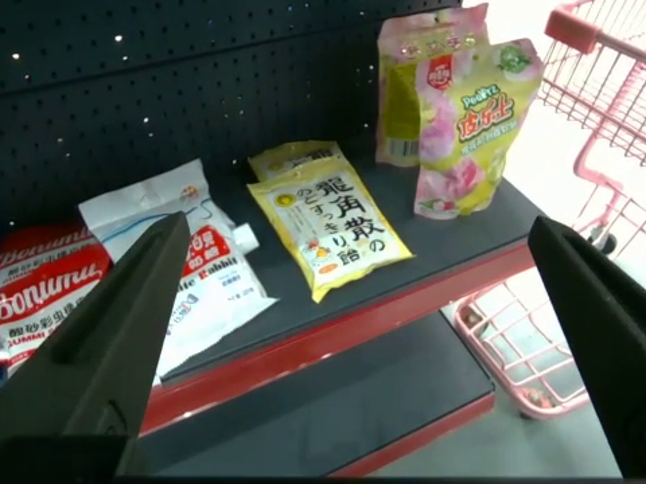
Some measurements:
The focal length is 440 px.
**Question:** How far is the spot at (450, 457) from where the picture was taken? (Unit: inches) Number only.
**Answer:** 32.8

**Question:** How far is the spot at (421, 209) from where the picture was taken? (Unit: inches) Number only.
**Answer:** 22.6

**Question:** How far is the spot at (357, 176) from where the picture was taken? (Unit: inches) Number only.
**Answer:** 23.3

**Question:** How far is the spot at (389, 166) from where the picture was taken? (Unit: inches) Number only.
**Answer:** 25.2

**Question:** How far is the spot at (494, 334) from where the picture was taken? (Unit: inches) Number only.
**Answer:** 35.5

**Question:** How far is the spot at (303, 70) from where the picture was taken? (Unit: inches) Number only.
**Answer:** 23.3

